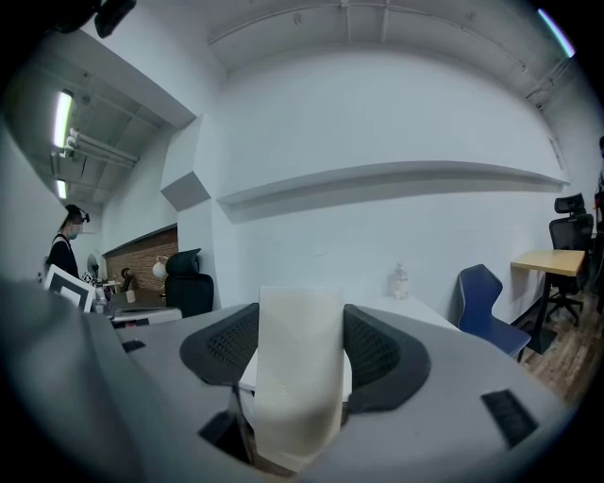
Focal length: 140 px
(1) Please report the distance between the lens and the spot at pixel (348, 221). Give it in millimetres.
Solution: ~798 mm.
(2) From where the camera stands, is the spot at pixel (251, 335) or the spot at pixel (254, 214) closer?
Solution: The spot at pixel (251, 335).
(3) How far back from the lens is the spot at pixel (292, 308) in millimetres?
Solution: ~94 mm.
(4) Please give distance of the spot at pixel (292, 308) from the spot at pixel (328, 243). Give it in millimetres.
Solution: ~739 mm.
